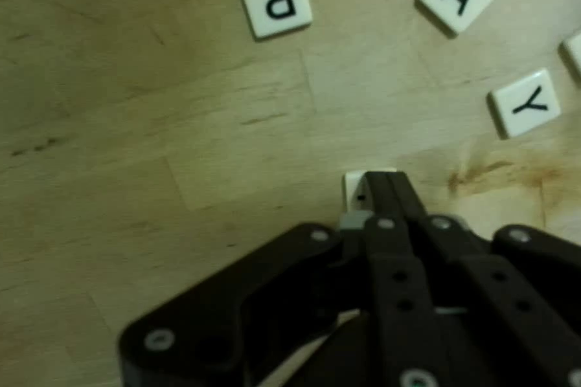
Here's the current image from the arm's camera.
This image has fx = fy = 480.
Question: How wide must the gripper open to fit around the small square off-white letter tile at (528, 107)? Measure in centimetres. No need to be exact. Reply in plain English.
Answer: The small square off-white letter tile at (528, 107) is approximately 2 centimetres in width.

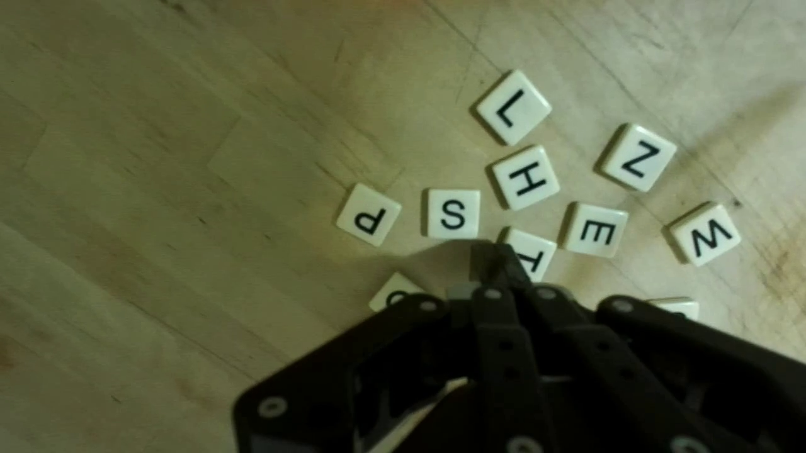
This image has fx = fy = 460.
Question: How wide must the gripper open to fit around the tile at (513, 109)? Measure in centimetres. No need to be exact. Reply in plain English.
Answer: The tile at (513, 109) is approximately 2 centimetres in width.

